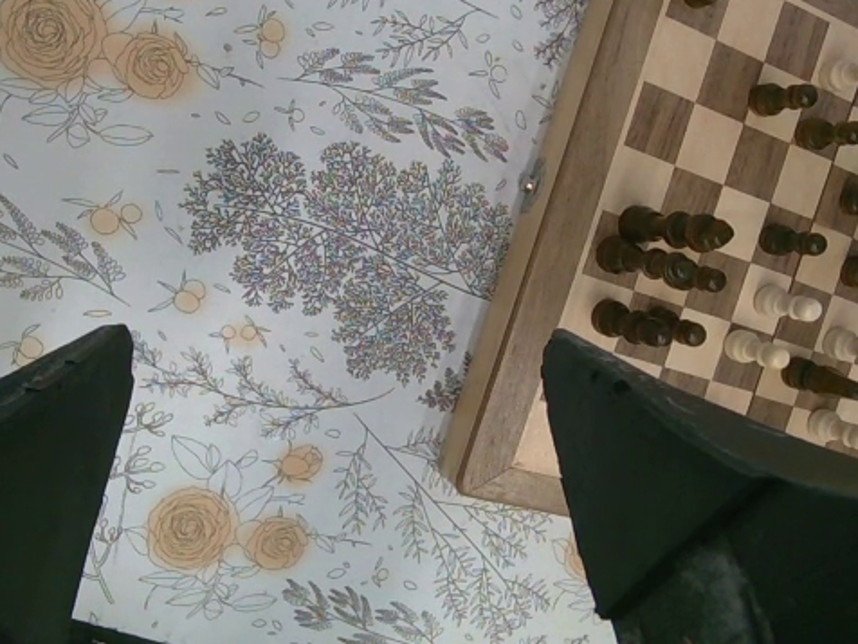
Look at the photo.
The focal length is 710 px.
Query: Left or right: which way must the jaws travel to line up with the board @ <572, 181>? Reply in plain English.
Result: Relative to my fingers, the board @ <572, 181> is on my right.
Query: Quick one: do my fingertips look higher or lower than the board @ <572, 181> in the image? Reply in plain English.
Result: The fingertips are lower in the image.
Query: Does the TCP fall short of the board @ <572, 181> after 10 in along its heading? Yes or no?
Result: no
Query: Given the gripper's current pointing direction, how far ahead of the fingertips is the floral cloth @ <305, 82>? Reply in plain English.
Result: The axial distance from the jaws to the floral cloth @ <305, 82> is 17.0 cm.
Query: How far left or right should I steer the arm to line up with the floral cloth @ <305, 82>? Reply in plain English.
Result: The TCP must translate sideways to align with the floral cloth @ <305, 82>, by 1.5 cm left.
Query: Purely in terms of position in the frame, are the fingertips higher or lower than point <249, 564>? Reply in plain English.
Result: In the frame, the fingertips appear higher than point <249, 564>.
